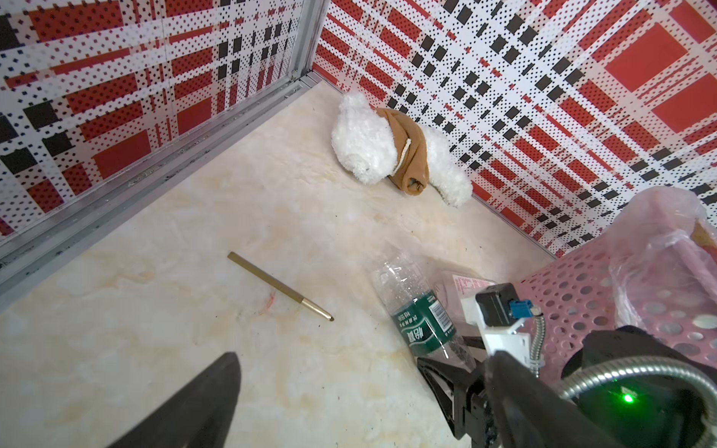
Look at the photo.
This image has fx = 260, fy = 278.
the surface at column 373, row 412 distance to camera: 0.290 m
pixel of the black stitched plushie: No black stitched plushie in this image
